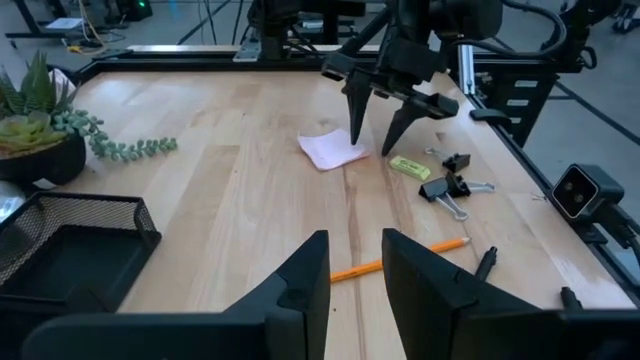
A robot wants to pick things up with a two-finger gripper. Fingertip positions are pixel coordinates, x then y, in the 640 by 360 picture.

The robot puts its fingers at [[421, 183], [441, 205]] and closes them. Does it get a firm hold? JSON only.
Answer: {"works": true}

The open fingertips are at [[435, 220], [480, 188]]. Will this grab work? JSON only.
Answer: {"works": false, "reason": "slips"}

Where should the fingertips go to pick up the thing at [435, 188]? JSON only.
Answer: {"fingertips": [[419, 203], [465, 175]]}

